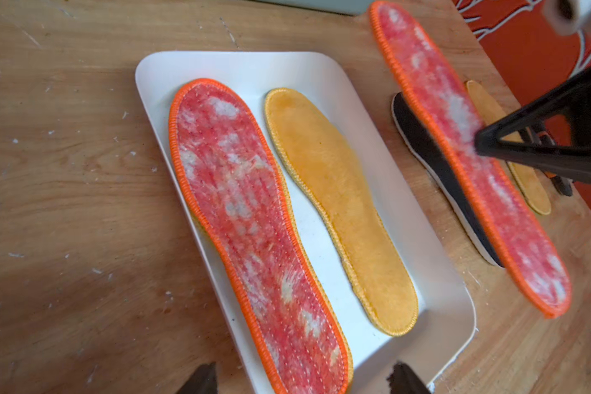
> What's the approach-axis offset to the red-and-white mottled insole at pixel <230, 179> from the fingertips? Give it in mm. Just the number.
128
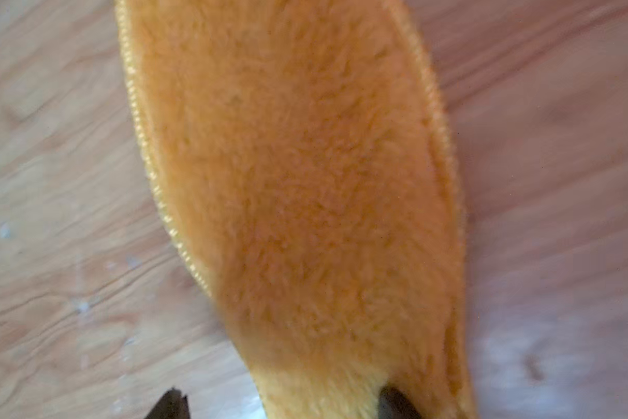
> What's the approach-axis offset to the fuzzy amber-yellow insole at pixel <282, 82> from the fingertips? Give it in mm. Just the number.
28
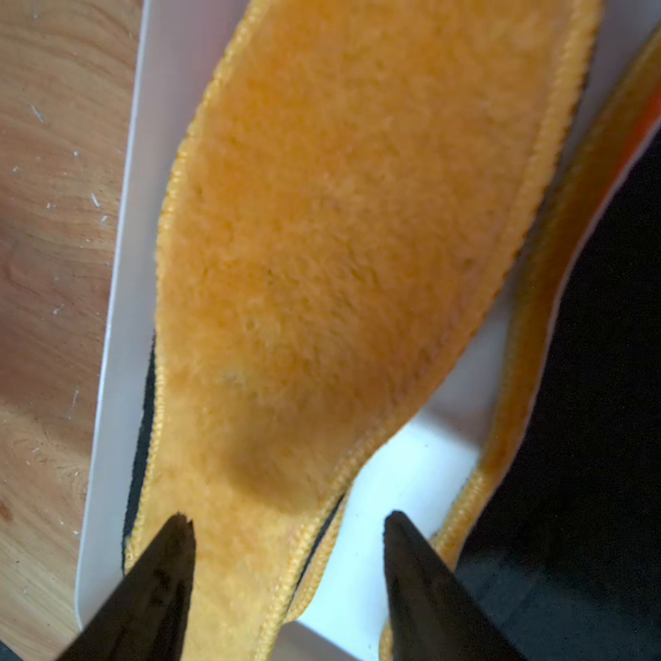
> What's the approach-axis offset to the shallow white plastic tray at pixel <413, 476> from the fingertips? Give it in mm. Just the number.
29
